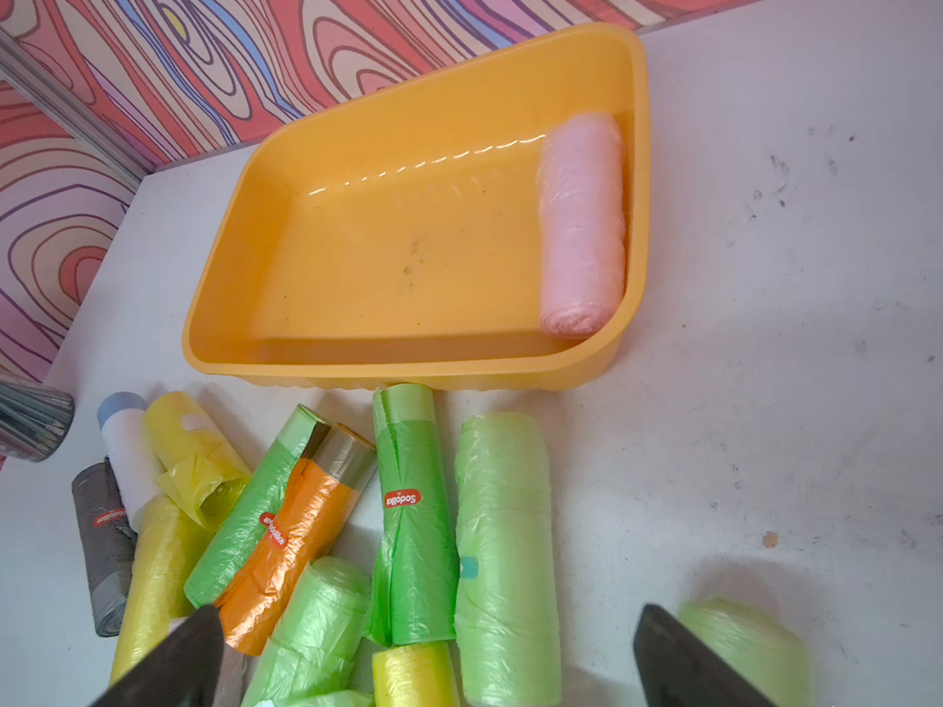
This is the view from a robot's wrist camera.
remaining fingertip advance to the light green roll seen at [506, 591] ... 8.9 cm
remaining fingertip advance to the shallow orange-yellow plastic tray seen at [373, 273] ... 33.8 cm
the shallow orange-yellow plastic tray offset from gripper (L/R) ... Left 5.3 cm
the light green roll seen at [506, 591] horizontal side vs hand ... Right
